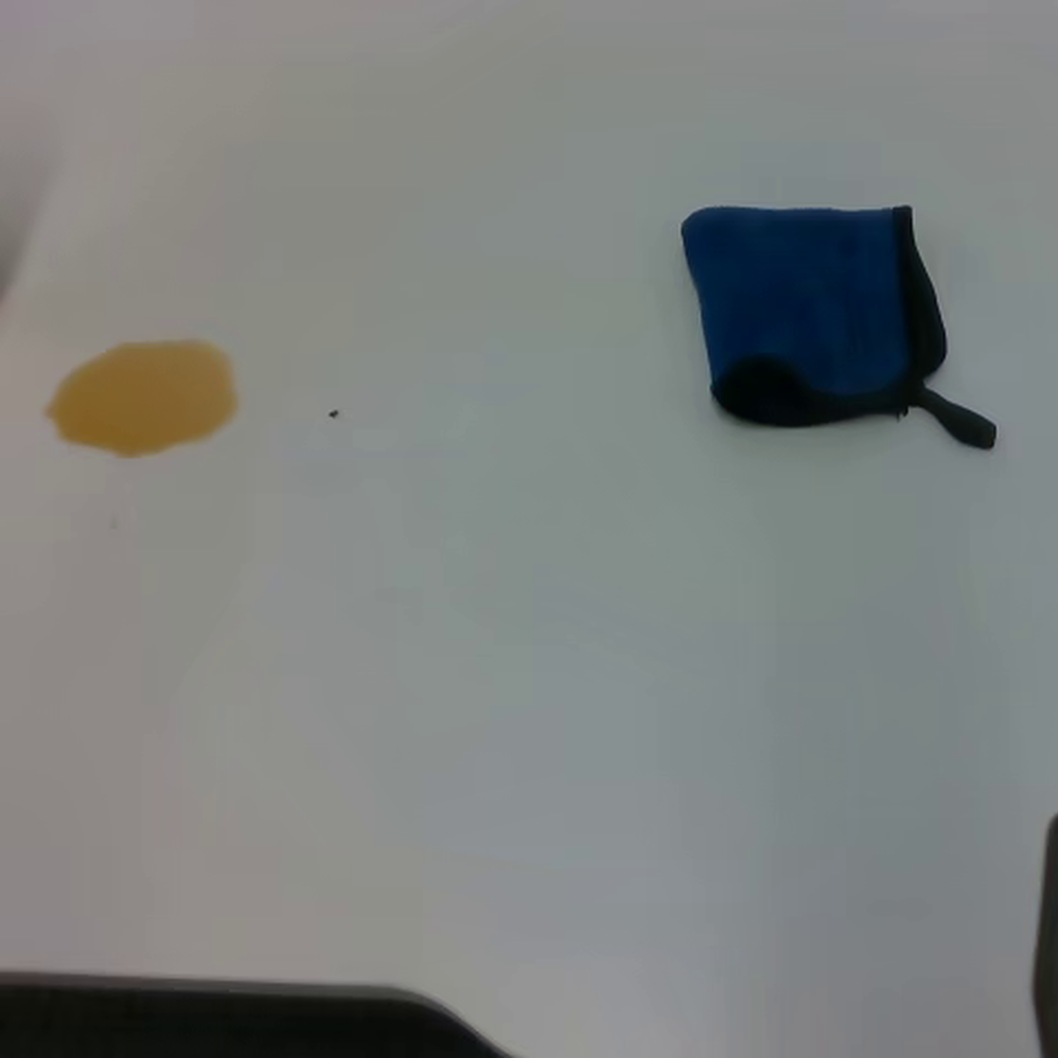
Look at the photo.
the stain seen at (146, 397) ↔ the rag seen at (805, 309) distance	30cm
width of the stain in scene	8cm
